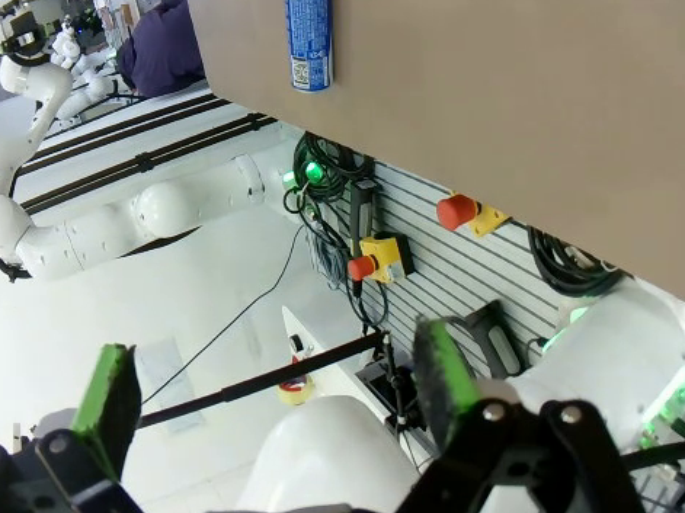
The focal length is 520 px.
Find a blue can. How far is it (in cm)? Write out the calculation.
Pixel: (309, 23)
Edges: (288, 35), (331, 32)
Size in pixels = √((331 − 288)² + (35 − 32)²) = 43 px
Real size ≈ 4.9 cm
Distance = focal length × real size / size in pixels = 520 × 4.9 / 43 = 59.3 cm
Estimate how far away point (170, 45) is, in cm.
213.2
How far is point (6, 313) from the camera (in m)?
1.60
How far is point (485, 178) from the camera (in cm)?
44.5
